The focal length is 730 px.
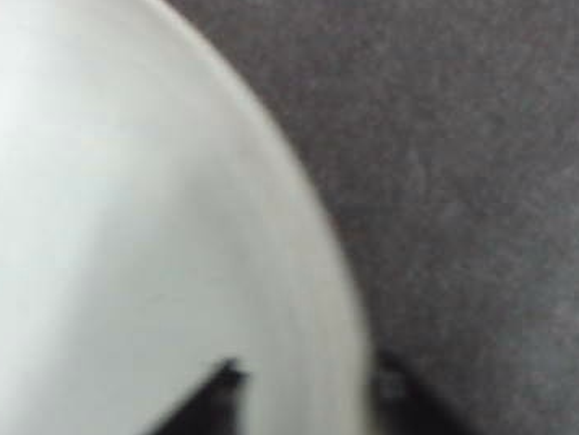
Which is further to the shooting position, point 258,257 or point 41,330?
point 41,330

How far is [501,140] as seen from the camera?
0.146 m

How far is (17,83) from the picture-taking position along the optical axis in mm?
177

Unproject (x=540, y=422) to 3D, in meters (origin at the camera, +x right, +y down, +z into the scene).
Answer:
(0.051, 0.041, 0.148)

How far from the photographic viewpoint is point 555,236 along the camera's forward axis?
5.68 inches

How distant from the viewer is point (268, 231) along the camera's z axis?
0.157 m

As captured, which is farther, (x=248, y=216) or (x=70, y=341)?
(x=70, y=341)

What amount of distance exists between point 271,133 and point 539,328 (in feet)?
0.225

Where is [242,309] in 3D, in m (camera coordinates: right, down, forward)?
(-0.010, 0.020, 0.161)

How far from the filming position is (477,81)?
0.147 metres

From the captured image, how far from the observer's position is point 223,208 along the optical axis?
16.1cm

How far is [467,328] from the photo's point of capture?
0.495 ft

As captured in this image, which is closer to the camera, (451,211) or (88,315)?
(451,211)

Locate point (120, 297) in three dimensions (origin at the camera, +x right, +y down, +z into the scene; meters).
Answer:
(-0.039, 0.019, 0.174)

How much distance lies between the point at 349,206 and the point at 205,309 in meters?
0.040

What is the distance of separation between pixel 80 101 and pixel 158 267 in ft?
0.139

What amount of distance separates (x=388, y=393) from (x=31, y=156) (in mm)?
111

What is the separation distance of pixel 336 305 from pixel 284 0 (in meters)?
0.066

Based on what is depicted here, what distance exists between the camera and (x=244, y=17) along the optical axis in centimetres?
16.1

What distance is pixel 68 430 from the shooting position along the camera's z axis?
0.182 metres

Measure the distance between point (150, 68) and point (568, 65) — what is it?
88 millimetres
